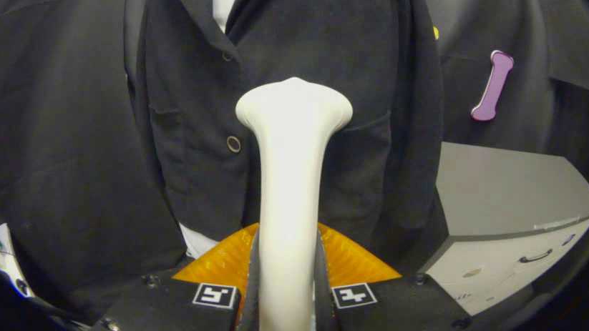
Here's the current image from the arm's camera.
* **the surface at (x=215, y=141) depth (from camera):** 28 cm
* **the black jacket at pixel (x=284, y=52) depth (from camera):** 22 cm
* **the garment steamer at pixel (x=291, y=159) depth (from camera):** 13 cm
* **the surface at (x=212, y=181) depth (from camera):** 32 cm
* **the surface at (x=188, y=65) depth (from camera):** 24 cm
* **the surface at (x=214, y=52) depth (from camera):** 23 cm
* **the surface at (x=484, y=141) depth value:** 61 cm
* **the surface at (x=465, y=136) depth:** 62 cm
